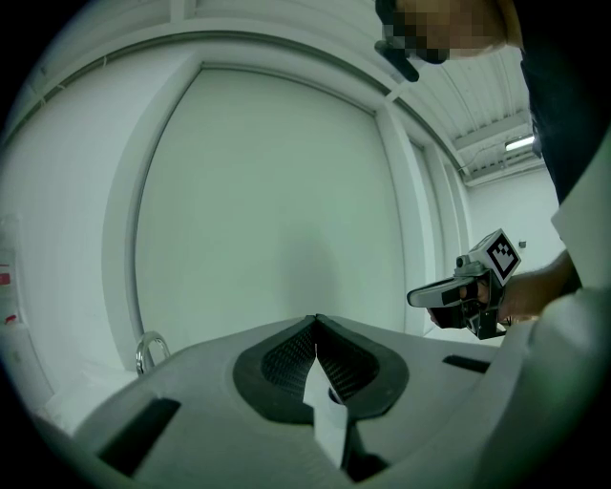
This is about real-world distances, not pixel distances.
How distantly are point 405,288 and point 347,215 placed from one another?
2.438 feet

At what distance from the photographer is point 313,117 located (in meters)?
0.768

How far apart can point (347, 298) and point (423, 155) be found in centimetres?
221.2

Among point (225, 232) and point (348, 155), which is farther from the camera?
point (348, 155)

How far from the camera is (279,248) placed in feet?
1.963

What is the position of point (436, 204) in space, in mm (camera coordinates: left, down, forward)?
(-1611, -496, 1417)

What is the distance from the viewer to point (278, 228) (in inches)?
23.84

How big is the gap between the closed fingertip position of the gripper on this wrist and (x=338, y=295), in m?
0.631

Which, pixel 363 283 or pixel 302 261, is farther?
pixel 363 283

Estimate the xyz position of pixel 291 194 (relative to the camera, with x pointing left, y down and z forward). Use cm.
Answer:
(7.6, -23.3, 64.8)

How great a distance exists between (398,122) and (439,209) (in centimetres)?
115.6

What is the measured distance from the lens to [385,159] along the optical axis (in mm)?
1027

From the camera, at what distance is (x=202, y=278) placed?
0.468 m

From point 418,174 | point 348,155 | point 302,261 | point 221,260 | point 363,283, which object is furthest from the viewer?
point 418,174

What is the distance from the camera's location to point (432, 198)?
1.386 metres

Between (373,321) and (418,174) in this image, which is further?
(418,174)

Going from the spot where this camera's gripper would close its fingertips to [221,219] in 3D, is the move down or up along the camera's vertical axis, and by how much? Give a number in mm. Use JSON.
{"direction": "up", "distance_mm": 153}

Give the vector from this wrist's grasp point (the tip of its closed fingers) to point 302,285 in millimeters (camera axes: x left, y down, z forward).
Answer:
(34, 127, 511)

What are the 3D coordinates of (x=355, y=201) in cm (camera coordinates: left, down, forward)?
(-27.9, -25.0, 80.6)

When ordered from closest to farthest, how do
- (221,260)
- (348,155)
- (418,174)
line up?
(221,260), (348,155), (418,174)

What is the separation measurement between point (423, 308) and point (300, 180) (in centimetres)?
117.3

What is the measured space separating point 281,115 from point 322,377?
57.04 inches

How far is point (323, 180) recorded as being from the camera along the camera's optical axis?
2.390 ft

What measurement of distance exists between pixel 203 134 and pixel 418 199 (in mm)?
1382

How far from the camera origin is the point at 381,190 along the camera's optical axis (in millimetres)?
933

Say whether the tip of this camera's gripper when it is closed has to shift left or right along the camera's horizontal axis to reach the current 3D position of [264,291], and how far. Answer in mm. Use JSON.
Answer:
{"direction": "left", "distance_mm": 183}

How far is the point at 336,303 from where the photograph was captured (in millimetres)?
681
